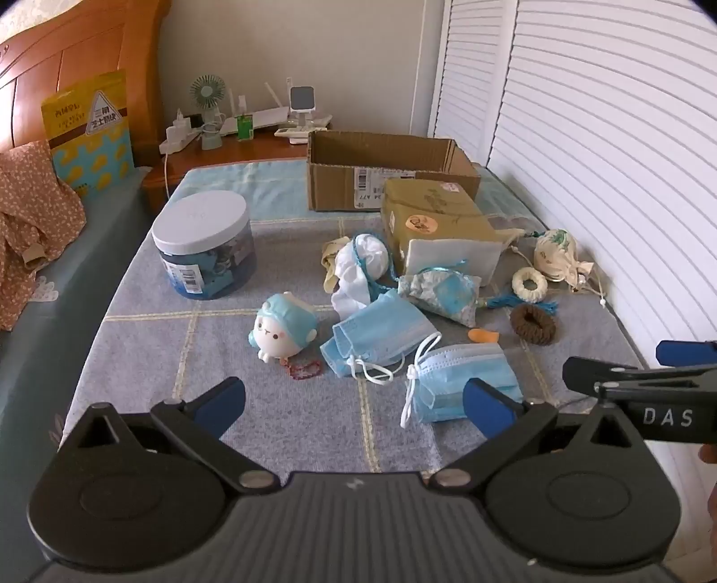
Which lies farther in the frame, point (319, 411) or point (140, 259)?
point (140, 259)

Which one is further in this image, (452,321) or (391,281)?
(391,281)

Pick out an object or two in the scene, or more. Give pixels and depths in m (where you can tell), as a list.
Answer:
- paper-wrapped tissue pack (442, 224): 0.301 m
- small blue-and-white plush (282, 330): 0.236 m
- brown scrunchie (533, 324): 0.288 m
- blue tassel (505, 300): 0.312 m
- open cardboard box (386, 168)
- white lid (204, 245): 0.265 m

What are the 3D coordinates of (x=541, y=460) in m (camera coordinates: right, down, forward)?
(0.041, 0.035, 0.058)

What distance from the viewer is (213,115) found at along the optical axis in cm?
73.1

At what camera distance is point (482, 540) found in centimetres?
4.1

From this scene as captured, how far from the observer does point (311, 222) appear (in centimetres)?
40.6

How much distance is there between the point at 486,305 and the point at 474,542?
0.939 ft

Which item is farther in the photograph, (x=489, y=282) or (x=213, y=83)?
(x=213, y=83)

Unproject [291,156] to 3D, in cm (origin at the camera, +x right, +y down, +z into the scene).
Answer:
(-14.6, -33.5, 71.8)

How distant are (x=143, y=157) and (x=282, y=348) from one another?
2.867 ft

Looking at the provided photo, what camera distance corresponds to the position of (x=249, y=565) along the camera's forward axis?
0.04 m

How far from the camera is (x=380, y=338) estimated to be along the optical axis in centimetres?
24.4

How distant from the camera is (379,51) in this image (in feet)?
2.75

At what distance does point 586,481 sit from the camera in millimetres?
48

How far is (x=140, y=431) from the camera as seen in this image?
0.08m

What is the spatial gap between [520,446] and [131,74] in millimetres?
1057

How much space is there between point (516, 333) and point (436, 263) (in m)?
0.10
